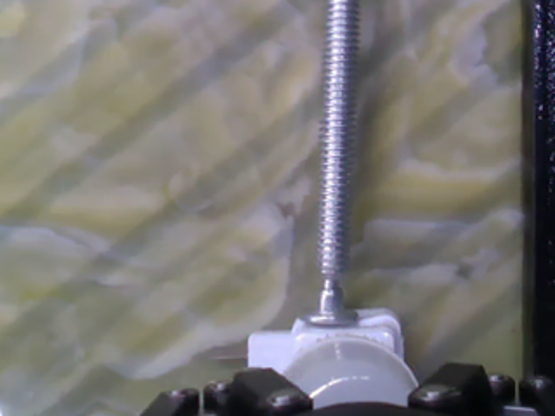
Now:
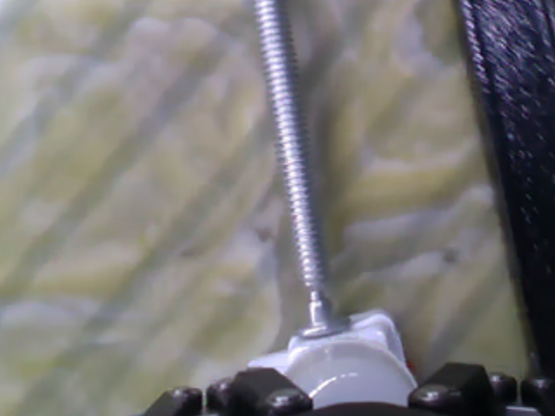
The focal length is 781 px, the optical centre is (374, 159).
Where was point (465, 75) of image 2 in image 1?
[520, 97]
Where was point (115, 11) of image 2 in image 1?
out of view
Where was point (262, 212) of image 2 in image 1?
[289, 187]
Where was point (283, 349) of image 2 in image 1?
[285, 330]
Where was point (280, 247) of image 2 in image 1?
[299, 226]
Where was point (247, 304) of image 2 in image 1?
[256, 275]
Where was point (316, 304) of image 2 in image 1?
[328, 292]
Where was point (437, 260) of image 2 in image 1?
[451, 272]
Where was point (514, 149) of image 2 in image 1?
[553, 181]
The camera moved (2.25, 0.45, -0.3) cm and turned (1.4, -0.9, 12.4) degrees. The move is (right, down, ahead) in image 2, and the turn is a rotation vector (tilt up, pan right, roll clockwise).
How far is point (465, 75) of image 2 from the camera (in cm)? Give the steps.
Same point in image 1: (520, 97)
Lens distortion: small
Corrected for the turn = (520, 97) rotated by (-1.4, 0.9, -12.4) degrees = (518, 85)
Disparity in x = 518 - 465 = 53 px
Pixels from centre = 518 - 374 = 144 px
Depth = (focal length * move right - pixels from centre * move ahead) / disparity = (781 * 2.25 - 144 * (-0.3)) / 53 = (1757.25 - (-43.2)) / 53 = 1800.45 / 53 = 34.0 cm
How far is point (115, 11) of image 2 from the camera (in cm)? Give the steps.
Same point in image 1: out of view, so can't triangulate
Depth by eye ≈ 35.0 cm
